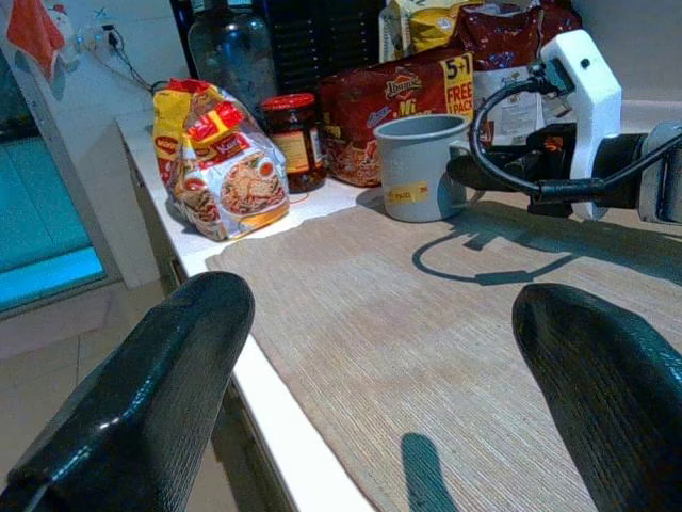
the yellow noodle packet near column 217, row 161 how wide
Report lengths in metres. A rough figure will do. The width of the yellow noodle packet near column 217, row 161 is 0.11 metres.
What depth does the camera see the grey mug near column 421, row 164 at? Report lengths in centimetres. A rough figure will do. The grey mug near column 421, row 164 has a depth from the camera of 36 centimetres.
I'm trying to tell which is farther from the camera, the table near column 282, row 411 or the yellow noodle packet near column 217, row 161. Comparing how far the table near column 282, row 411 and the yellow noodle packet near column 217, row 161 are from the camera, the farther is the yellow noodle packet.
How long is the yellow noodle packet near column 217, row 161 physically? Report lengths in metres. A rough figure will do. Physically, the yellow noodle packet near column 217, row 161 is about 0.19 metres in length.
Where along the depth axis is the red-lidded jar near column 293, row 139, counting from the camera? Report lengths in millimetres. The distance from the camera to the red-lidded jar near column 293, row 139 is 489 millimetres.
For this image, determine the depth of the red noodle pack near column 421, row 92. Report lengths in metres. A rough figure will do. The red noodle pack near column 421, row 92 lies at roughly 0.48 metres from the camera.
